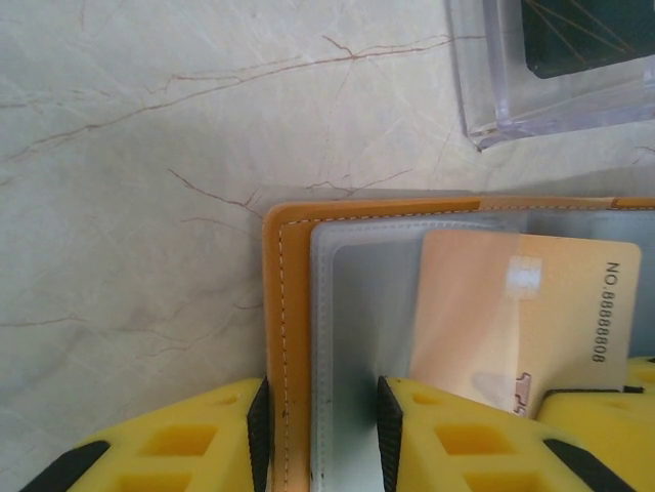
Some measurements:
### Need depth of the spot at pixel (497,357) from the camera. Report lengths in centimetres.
I'd say 10.0 cm.

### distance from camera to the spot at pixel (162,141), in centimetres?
7.6 cm, roughly.

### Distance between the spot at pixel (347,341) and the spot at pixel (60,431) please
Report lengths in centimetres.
The distance is about 6.0 cm.

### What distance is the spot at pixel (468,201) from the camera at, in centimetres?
I'd say 9.8 cm.

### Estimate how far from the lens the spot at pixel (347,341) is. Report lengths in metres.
Close to 0.087 m.

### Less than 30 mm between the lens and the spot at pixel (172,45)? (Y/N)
N

